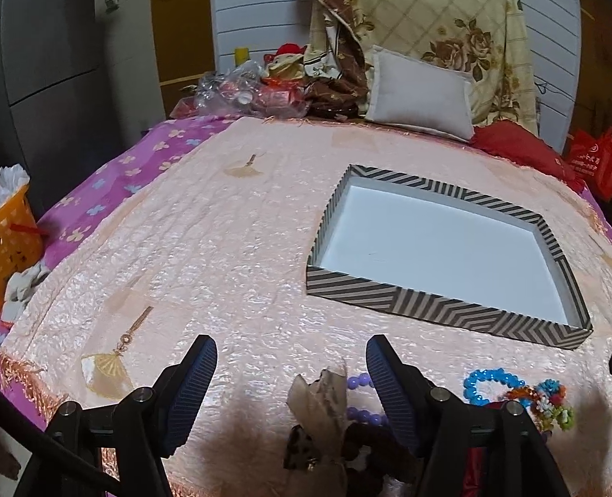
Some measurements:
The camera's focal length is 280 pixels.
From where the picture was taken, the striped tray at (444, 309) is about 0.211 m away.
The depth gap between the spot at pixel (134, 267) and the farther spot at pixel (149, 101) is 0.903 m.
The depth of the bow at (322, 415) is 0.140 m.
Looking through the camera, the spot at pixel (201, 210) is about 0.367 m away.
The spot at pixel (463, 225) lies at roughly 0.343 m from the camera.
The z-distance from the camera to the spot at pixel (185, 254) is 0.295 m.
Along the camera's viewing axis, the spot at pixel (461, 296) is 0.250 m out.
